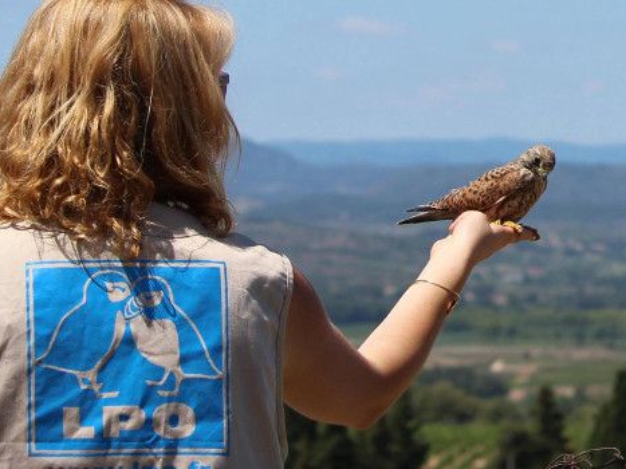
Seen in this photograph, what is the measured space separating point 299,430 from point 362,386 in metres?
42.4

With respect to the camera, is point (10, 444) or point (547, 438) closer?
point (10, 444)

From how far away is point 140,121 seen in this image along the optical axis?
2.65 metres

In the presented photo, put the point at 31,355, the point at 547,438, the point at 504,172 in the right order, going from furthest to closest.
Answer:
the point at 547,438 > the point at 504,172 > the point at 31,355

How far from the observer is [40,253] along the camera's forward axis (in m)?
2.57

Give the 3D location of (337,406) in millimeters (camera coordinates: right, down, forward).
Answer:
(44, 316, 2824)

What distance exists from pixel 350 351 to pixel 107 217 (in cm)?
51

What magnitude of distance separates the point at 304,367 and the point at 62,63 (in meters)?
0.69

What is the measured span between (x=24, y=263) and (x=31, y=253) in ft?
0.06

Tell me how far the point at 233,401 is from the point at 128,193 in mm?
398

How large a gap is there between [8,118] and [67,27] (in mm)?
200

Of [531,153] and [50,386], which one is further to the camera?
[531,153]

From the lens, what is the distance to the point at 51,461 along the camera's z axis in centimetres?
253

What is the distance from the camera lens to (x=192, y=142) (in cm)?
269

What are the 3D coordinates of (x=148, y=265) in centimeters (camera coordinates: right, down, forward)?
(-28, 5, 259)

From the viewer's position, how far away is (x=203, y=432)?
8.44ft

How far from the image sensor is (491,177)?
13.8ft

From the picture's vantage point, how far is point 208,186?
270cm

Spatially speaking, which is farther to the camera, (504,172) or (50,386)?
(504,172)

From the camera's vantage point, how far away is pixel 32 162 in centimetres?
262

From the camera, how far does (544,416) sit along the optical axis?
4937cm

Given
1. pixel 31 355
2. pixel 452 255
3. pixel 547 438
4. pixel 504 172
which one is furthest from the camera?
pixel 547 438

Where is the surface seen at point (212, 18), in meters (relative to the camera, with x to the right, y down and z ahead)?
(-0.18, -0.39, 2.74)
